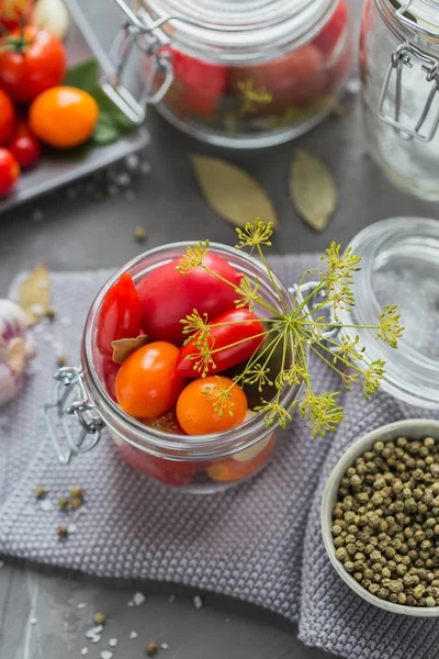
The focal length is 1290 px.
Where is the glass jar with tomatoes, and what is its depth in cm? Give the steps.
Pixel: (166, 375)
Endpoints: (168, 484), (179, 243)
Apparent span = √((179 - 168)² + (484 - 243)²) = 241 px
True span ≈ 10.7 cm
Depth = focal length × true span / apparent span = 1290 × 10.7 / 241 = 57.3 cm
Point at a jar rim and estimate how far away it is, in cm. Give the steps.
Pixel: (150, 432)
Endpoints: (137, 256), (201, 456)
Apparent span = √((201 - 137)² + (456 - 256)²) = 210 px
True span ≈ 9.2 cm
Depth = focal length × true span / apparent span = 1290 × 9.2 / 210 = 56.5 cm
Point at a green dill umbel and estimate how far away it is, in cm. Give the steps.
Pixel: (294, 334)
Endpoints: (187, 250), (371, 393)
Apparent span = √((371 - 187)² + (393 - 250)²) = 233 px
True span ≈ 9.9 cm
Depth = focal length × true span / apparent span = 1290 × 9.9 / 233 = 54.8 cm
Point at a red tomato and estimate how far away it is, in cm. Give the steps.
Pixel: (184, 297)
Endpoints: (143, 317), (236, 271)
Apparent span = √((236 - 143)² + (317 - 271)²) = 104 px
True span ≈ 4.6 cm
Depth = focal length × true span / apparent span = 1290 × 4.6 / 104 = 57.1 cm
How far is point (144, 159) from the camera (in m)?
0.736
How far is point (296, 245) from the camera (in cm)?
71.1
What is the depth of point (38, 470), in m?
0.659
